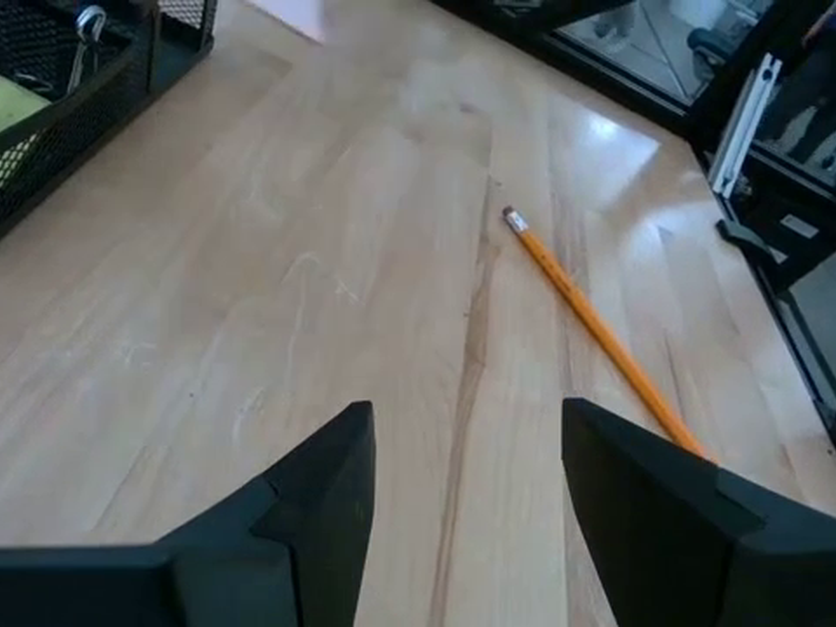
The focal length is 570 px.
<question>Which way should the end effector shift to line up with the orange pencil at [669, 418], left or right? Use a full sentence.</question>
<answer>For alignment with the orange pencil at [669, 418], the direction of travel is right.</answer>
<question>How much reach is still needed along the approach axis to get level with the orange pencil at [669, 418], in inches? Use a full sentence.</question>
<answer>The approach-axis offset between the TCP and the orange pencil at [669, 418] is 5.3 in.</answer>
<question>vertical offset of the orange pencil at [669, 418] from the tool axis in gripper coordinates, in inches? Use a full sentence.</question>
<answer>The TCP, moving up or down in the gripper's frame to center on the orange pencil at [669, 418], needs to go 3.0 in down.</answer>
